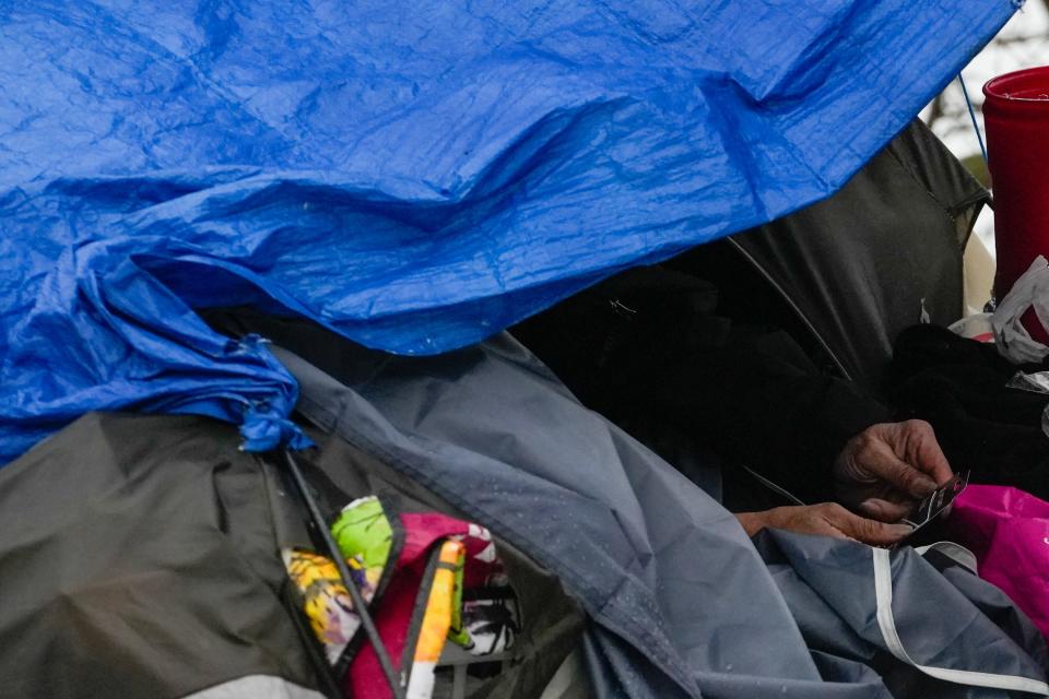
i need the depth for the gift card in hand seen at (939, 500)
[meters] 1.59
